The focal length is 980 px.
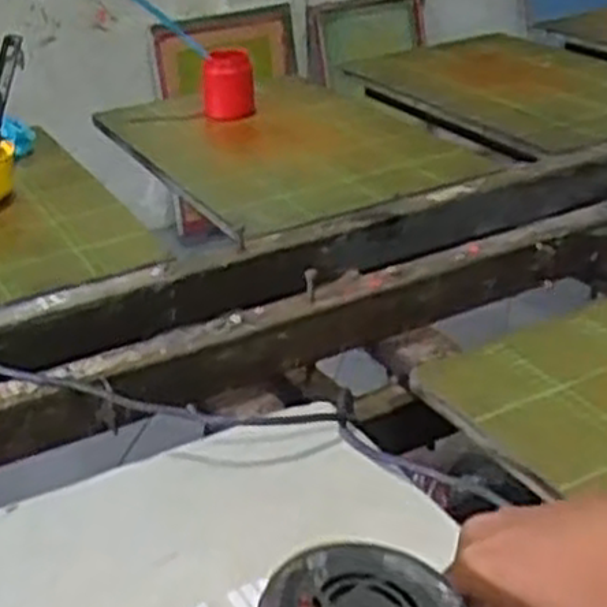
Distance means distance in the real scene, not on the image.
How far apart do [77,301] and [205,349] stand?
0.16 meters

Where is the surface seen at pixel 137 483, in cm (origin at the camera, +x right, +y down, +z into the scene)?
(-13.1, 14.1, 77.9)

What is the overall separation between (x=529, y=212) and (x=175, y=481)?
64.5 cm

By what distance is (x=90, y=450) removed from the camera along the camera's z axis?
846 mm

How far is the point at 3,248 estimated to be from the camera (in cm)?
118.2

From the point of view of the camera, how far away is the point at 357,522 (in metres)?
0.74

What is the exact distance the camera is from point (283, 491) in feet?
2.50

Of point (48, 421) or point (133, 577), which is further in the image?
point (48, 421)

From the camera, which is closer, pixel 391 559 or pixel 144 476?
pixel 391 559

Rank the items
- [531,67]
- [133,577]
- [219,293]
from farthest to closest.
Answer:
1. [531,67]
2. [219,293]
3. [133,577]

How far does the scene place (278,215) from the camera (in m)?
1.20

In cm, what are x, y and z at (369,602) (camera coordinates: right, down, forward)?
(2.2, 9.9, 33.6)

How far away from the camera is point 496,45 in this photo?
6.018 ft

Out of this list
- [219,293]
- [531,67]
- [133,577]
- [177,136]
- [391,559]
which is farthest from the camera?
[531,67]

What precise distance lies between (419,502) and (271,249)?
0.38 m

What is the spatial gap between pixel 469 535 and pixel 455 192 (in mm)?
852

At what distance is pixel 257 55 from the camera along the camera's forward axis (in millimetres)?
2849

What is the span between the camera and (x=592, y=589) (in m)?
0.34

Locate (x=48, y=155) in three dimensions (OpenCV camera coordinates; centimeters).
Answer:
(-38.4, -22.3, 144.4)

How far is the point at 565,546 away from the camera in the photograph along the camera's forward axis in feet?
1.15

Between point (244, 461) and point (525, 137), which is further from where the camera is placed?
point (525, 137)

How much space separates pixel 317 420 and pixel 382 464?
0.07 metres

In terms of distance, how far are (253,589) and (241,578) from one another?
0.02m
